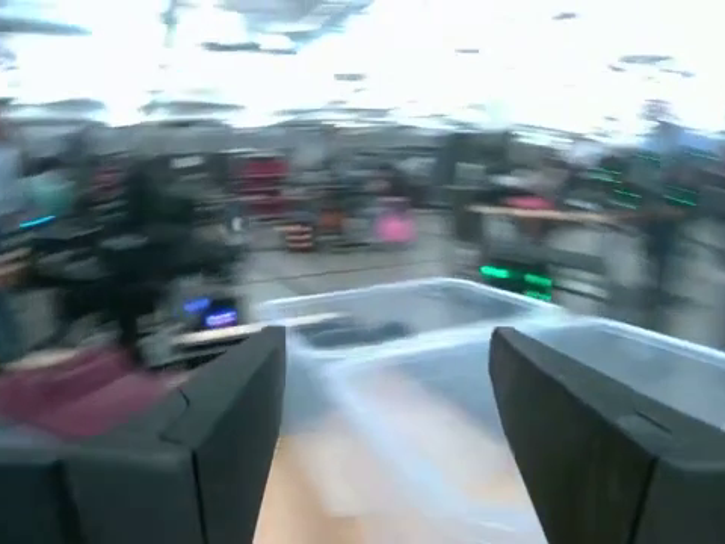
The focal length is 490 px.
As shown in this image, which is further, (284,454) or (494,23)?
(494,23)

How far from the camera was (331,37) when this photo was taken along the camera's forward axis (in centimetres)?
389.2

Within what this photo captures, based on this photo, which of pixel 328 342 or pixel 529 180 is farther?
pixel 529 180

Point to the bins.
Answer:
[678, 377]

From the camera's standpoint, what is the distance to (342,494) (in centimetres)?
41.4

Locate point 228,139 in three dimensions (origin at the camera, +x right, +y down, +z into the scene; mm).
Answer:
(-1043, -1029, 3782)

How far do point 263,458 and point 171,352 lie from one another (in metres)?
0.728

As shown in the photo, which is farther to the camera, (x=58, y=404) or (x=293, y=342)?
(x=58, y=404)

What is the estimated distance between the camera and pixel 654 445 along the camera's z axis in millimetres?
61

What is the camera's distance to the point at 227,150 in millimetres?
3787

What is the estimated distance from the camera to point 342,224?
405.5 centimetres

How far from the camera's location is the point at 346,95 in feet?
12.930

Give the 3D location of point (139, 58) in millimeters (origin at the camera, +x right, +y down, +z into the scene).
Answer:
(-1610, -1543, 3467)

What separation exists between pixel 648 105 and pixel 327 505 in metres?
4.073

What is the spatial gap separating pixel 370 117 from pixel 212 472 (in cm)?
411.9

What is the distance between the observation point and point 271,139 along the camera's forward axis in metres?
3.878

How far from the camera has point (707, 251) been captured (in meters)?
3.172

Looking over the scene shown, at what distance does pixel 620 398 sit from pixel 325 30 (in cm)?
428.0
